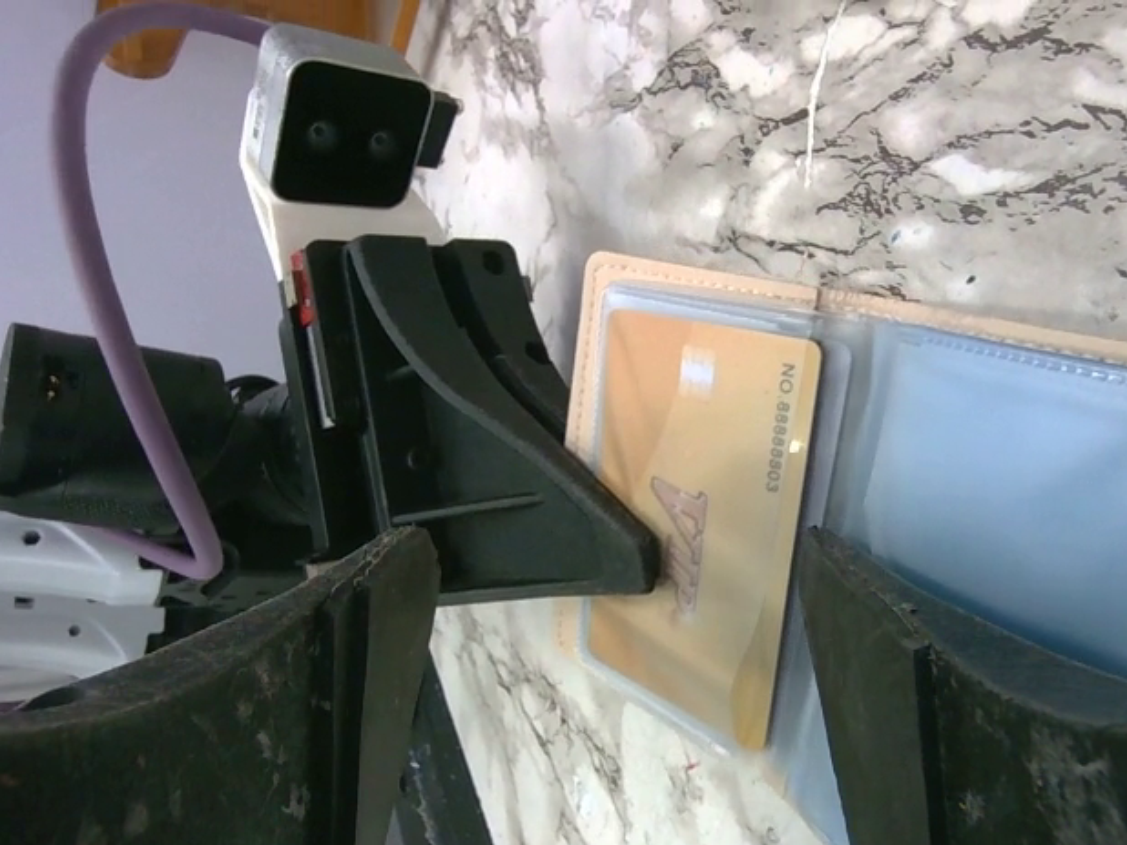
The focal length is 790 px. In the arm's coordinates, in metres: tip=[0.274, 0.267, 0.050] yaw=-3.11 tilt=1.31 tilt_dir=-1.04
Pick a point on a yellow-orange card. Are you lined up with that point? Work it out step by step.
Yellow-orange card: at (719, 459)
Going straight down, the gripper lands at: (732, 542)
Gap right in the picture ~ 0.003 m
Gap up in the picture ~ 0.016 m
Picture right, in the arm's axes = (cos(yaw), sin(yaw)) = (cos(-3.11), sin(-3.11)) = (-1.000, -0.032)
Picture up, in the arm's axes = (-sin(yaw), cos(yaw)) = (0.032, -1.000)
Move = gap right * picture right + gap up * picture up = 0.003 * (-1.000, -0.032) + 0.016 * (0.032, -1.000) = (-0.002, -0.016) m
Target = tip + move = (0.274, 0.267) + (-0.002, -0.016) = (0.272, 0.251) m
Length of the move = sqrt((-0.002)**2 + (-0.016)**2) = 0.016 m
Lined up (within 0.02 m)? 0.016 < 0.02, so yes
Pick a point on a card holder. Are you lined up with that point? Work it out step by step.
Card holder: at (1053, 482)
Going straight down, the gripper lands at: (732, 542)
Gap right in the picture ~ 0.065 m
Gap up in the picture ~ 0.007 m
Picture right, in the arm's axes = (cos(yaw), sin(yaw)) = (cos(-3.11), sin(-3.11)) = (-1.000, -0.032)
Picture up, in the arm's axes = (-sin(yaw), cos(yaw)) = (0.032, -1.000)
Move = gap right * picture right + gap up * picture up = 0.065 * (-1.000, -0.032) + 0.007 * (0.032, -1.000) = (-0.065, -0.009) m
Target = tip + move = (0.274, 0.267) + (-0.065, -0.009) = (0.209, 0.258) m
Length of the move = sqrt((-0.065)**2 + (-0.009)**2) = 0.066 m
Lined up (within 0.02 m)? 0.066 >= 0.02, so no
